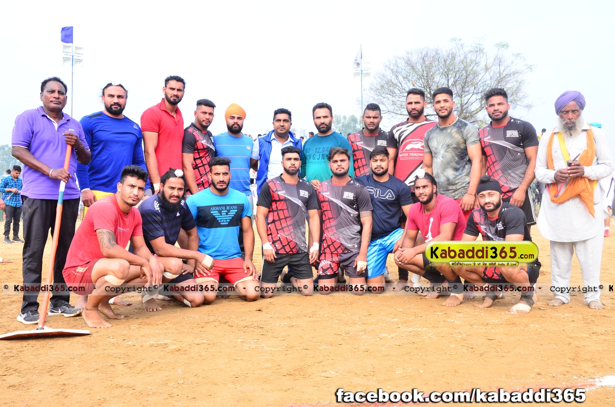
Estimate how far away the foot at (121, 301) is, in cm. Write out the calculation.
Endpoints: (108, 301), (132, 304)
True size: about 19.2 cm
Size in pixels = sqrt((132 - 108)^2 + (304 - 301)^2) = 24 px
Focal length: about 670 px
Depth = focal length * true size / size in pixels = 670 * 19.2 / 24 = 536.0 cm
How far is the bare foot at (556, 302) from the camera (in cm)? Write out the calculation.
Endpoints: (547, 304), (563, 301)
True size: about 12.9 cm
Size in pixels = sqrt((563 - 547)^2 + (304 - 301)^2) = 16 px
Depth = focal length * true size / size in pixels = 670 * 12.9 / 16 = 540.2 cm
